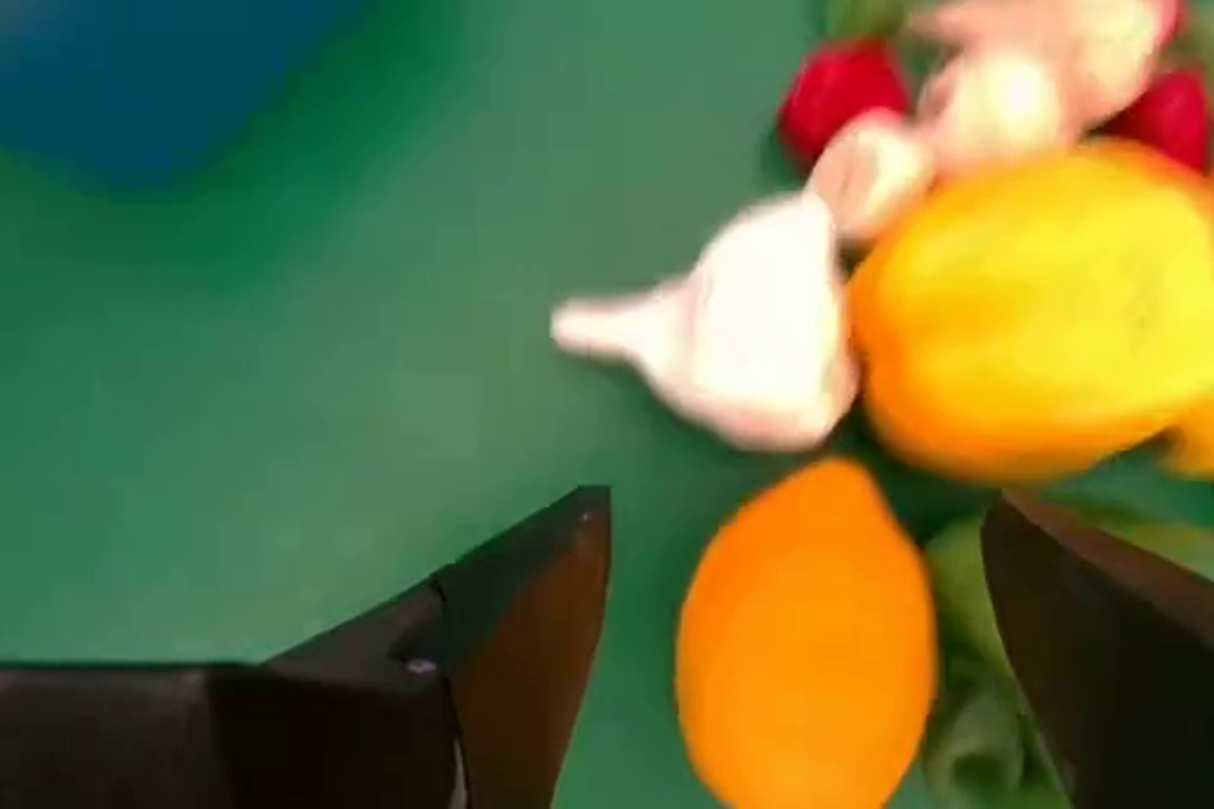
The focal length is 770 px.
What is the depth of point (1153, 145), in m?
0.218
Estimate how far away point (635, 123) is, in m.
0.212
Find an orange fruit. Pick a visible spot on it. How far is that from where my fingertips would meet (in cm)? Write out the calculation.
Where the fingertips would meet: at (777, 525), depth ≈ 11.0 cm
Orange fruit: at (807, 633), depth ≈ 14.4 cm
Ahead = object depth − fingertip depth = 14.4 − 11.0 = 3.4 cm
Right of the fingertips ≈ 0.9 cm
Down from the fingertips ≈ 2.7 cm
Distance = √(ahead² + right² + down²) = √(3.4² + 0.9² + 2.7²) = 4.4 cm
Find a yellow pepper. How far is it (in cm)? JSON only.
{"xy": [1043, 303], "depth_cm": 15.5}
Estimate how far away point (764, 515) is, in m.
0.161
